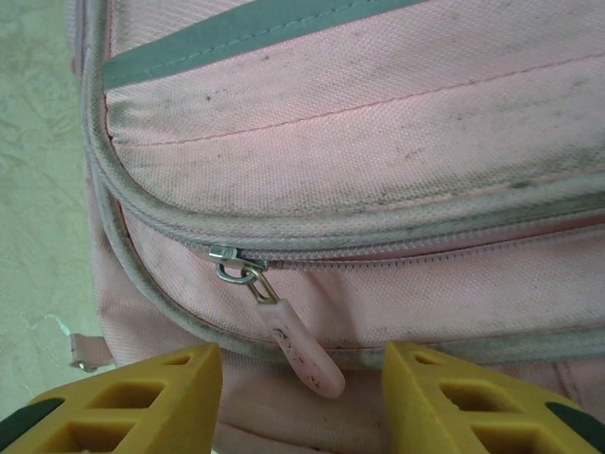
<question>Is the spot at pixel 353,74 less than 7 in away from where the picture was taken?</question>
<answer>Yes.</answer>
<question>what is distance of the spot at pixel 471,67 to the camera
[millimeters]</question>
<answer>80 mm.</answer>
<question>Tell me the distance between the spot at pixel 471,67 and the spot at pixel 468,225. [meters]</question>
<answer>About 0.037 m.</answer>
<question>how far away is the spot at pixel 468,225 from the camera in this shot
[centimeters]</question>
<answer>Roughly 6.8 cm.</answer>
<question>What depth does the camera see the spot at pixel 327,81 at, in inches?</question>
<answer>Close to 3.4 in.</answer>
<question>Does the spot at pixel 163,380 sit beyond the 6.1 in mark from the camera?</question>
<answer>No.</answer>
